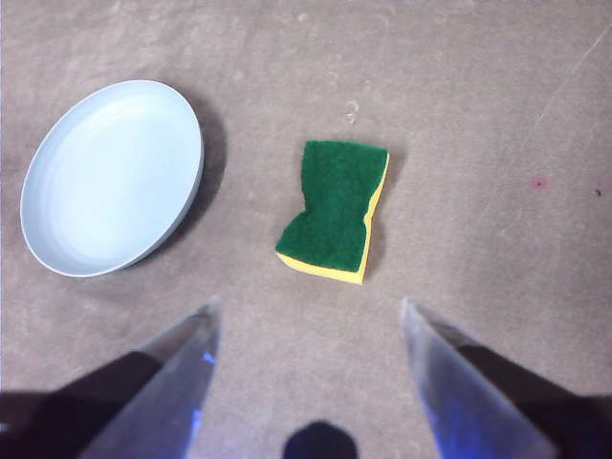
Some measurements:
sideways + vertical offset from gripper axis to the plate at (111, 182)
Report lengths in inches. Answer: left by 7.8 inches / down by 1.5 inches
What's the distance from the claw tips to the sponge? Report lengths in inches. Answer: 7.0 inches
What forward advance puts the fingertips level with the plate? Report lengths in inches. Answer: 11.7 inches
